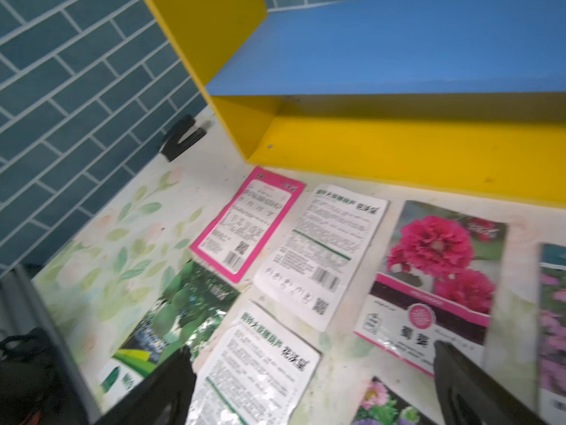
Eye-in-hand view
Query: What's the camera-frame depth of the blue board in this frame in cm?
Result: 26.0 cm
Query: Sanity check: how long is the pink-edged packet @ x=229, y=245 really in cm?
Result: 17.5 cm
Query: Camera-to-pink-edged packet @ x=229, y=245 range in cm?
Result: 37.4 cm
